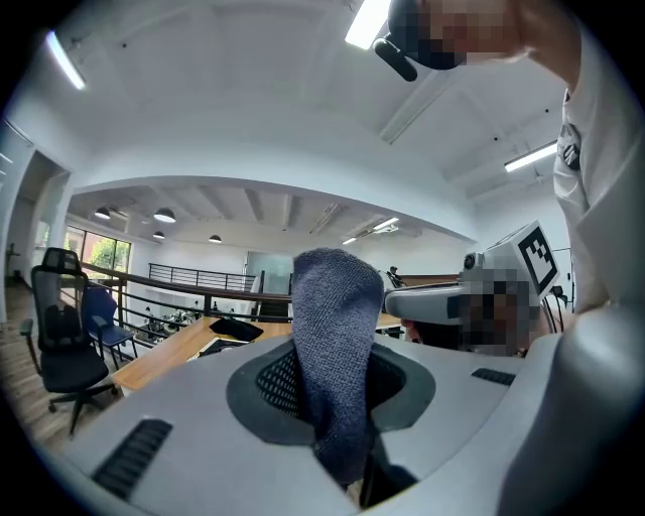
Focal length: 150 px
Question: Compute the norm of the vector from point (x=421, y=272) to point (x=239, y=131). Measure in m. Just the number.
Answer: 5.12

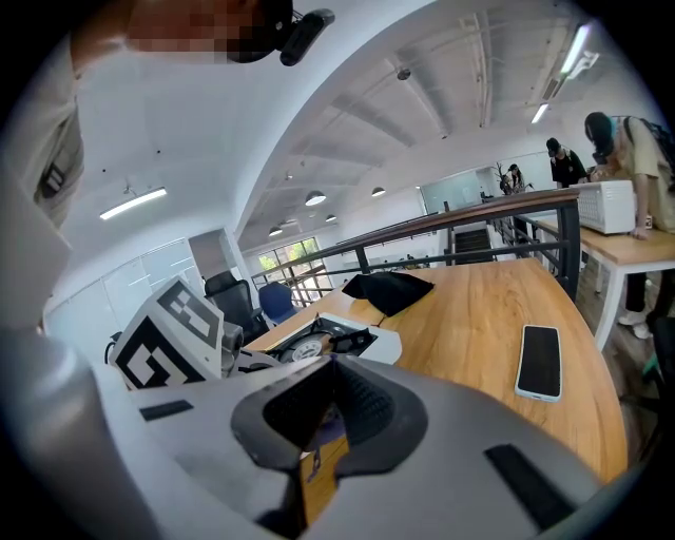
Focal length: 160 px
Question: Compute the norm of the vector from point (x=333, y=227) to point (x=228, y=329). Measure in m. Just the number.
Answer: 7.05

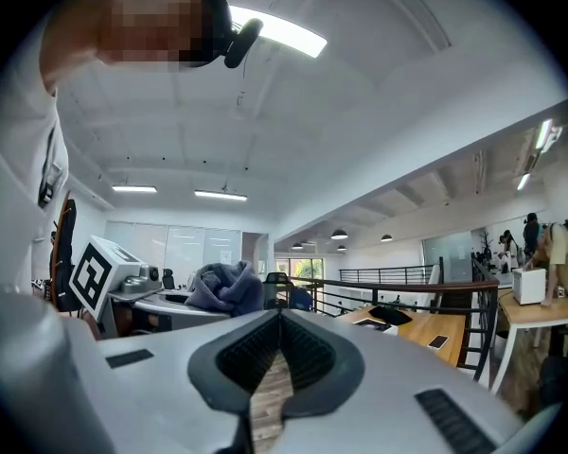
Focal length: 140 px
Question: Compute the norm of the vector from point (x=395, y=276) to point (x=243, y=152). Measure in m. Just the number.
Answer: 6.97

